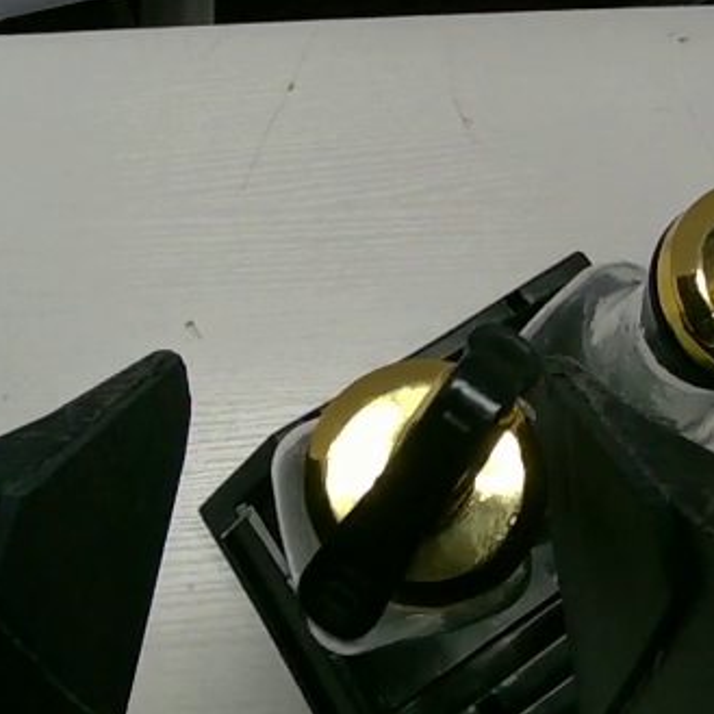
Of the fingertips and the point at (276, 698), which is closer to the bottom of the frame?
The point at (276, 698).
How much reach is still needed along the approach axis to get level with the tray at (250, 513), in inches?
2.2 in.
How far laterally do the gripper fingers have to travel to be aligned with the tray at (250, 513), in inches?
Left 1.9 in.
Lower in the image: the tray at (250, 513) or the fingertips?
The tray at (250, 513).
